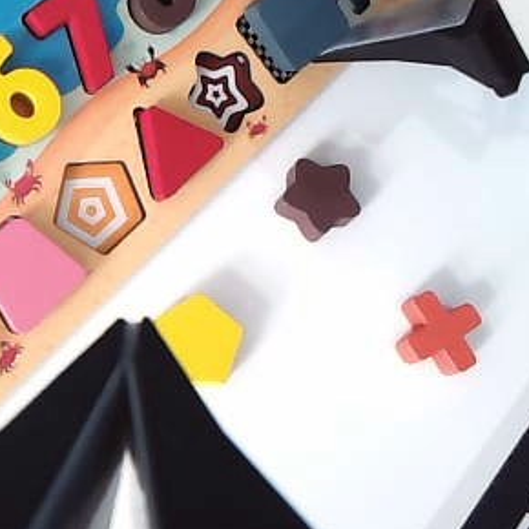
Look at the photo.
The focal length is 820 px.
Is the breadth of the star cut-out at [320, 203] smaller than 7 cm? Answer in JSON. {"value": true}
